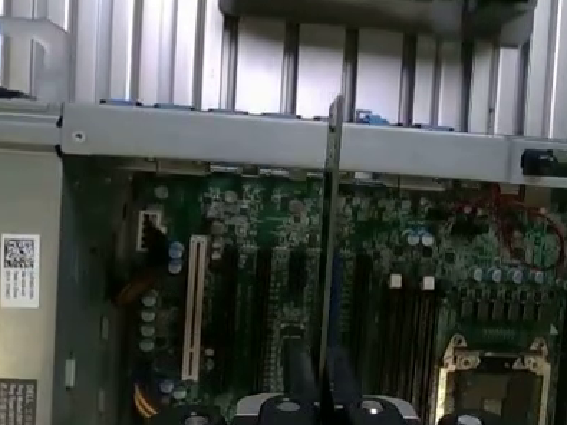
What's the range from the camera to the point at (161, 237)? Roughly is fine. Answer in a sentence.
The camera sees the point at (161, 237) at a depth of 0.34 meters.
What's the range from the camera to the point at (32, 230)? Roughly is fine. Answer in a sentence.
The camera sees the point at (32, 230) at a depth of 0.19 meters.
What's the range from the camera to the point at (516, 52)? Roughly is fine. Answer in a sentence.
The camera sees the point at (516, 52) at a depth of 0.38 meters.
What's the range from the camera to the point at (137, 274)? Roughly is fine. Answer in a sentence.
The camera sees the point at (137, 274) at a depth of 0.28 meters.
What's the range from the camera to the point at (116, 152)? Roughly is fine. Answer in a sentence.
The camera sees the point at (116, 152) at a depth of 0.19 meters.
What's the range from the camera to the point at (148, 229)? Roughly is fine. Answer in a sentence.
The camera sees the point at (148, 229) at a depth of 0.34 meters.
